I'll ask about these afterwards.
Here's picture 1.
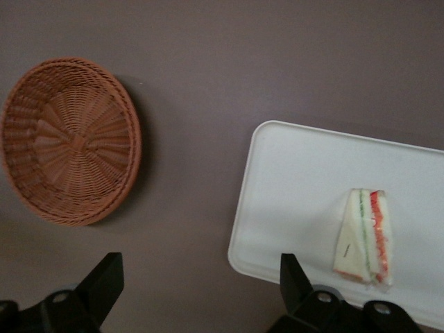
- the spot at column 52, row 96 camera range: 51.1 cm.
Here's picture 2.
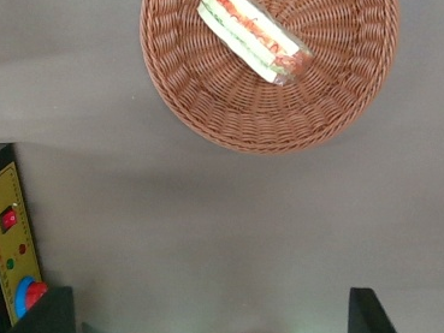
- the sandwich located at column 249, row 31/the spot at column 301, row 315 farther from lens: The spot at column 301, row 315.
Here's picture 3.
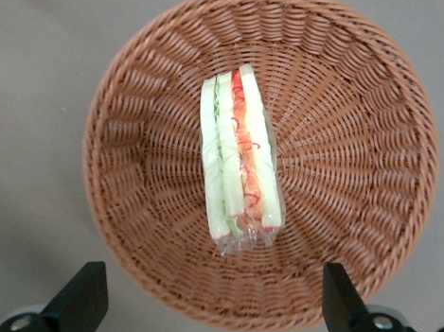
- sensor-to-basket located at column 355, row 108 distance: 32.5 cm.
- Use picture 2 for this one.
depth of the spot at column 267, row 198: 65.3 cm.
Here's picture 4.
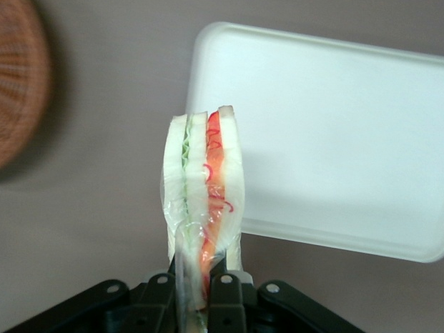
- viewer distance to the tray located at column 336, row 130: 36.2 cm.
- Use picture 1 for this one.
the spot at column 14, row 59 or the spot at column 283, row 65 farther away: The spot at column 14, row 59.
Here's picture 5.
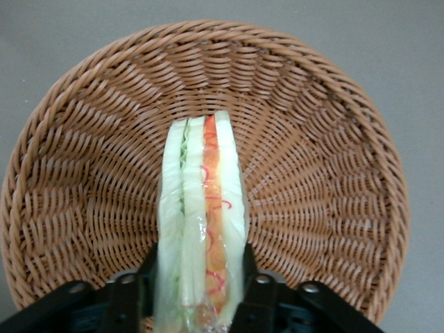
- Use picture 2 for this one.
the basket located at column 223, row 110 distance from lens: 58.8 cm.
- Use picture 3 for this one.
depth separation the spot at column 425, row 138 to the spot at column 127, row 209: 4.8 cm.
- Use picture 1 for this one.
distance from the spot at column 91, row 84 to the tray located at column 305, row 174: 41.5 cm.
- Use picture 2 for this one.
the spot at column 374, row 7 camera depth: 51.6 cm.
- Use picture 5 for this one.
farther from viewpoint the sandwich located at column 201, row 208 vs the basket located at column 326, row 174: The basket.
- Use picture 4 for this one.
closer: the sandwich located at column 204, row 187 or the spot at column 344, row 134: The sandwich located at column 204, row 187.
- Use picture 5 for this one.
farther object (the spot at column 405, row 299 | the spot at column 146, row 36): The spot at column 405, row 299.
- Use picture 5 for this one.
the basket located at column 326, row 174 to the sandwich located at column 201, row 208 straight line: 13.9 cm.
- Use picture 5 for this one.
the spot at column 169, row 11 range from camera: 23.2 cm.
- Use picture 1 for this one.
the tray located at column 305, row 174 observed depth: 43.9 cm.
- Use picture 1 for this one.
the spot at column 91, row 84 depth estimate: 49.1 cm.
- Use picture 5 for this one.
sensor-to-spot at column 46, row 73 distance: 22.7 cm.
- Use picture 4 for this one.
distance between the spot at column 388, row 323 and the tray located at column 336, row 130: 28.9 cm.
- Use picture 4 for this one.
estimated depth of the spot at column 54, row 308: 9.6 cm.
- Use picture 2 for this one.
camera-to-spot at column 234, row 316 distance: 72.6 cm.
